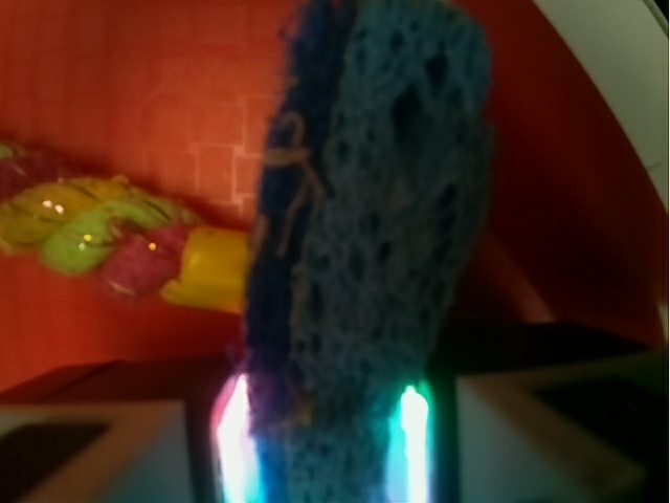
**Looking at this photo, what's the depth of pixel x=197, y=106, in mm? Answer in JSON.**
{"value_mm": 63}

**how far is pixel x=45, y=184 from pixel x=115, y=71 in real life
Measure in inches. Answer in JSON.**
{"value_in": 1.1}

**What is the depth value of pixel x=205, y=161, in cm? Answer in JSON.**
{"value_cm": 6.5}

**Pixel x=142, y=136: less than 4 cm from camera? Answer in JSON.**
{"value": false}

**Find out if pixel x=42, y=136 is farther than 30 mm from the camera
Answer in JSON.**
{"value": true}

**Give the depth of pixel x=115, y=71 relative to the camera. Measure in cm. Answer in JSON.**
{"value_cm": 6.2}

